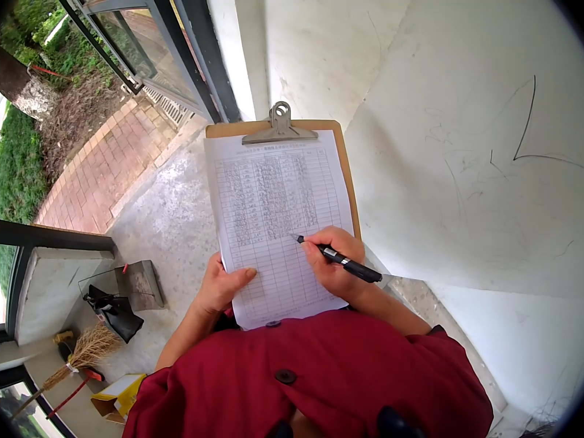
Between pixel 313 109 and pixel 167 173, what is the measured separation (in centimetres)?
117.6

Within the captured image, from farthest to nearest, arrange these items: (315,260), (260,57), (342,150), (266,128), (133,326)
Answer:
(133,326), (260,57), (342,150), (266,128), (315,260)

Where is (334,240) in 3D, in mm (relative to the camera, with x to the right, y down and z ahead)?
(54, 27, 277)

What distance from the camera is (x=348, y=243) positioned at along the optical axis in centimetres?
27.4

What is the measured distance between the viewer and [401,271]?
1134mm

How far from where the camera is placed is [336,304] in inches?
13.81

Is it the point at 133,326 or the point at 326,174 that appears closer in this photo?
the point at 326,174

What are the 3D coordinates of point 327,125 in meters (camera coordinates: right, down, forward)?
(0.061, -0.159, 0.357)

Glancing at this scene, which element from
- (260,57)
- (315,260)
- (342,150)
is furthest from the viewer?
(260,57)

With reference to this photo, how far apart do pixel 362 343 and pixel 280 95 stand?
3.992 ft

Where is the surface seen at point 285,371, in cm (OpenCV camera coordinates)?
(-0.5, 15.5, 19.0)

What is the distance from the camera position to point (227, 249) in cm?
30.7

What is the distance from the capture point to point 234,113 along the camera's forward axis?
57.26 inches

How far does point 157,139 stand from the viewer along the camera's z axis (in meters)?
2.32

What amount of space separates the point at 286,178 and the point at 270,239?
9.5 cm

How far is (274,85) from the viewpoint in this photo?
3.440ft

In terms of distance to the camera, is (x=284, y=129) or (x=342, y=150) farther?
(x=342, y=150)

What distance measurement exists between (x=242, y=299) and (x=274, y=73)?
3.477 ft

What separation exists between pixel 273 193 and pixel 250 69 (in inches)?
35.07

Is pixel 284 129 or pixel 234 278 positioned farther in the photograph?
pixel 284 129

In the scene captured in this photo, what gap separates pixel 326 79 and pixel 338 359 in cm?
85.1

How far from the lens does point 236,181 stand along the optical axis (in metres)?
0.31

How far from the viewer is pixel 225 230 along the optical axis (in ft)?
1.01
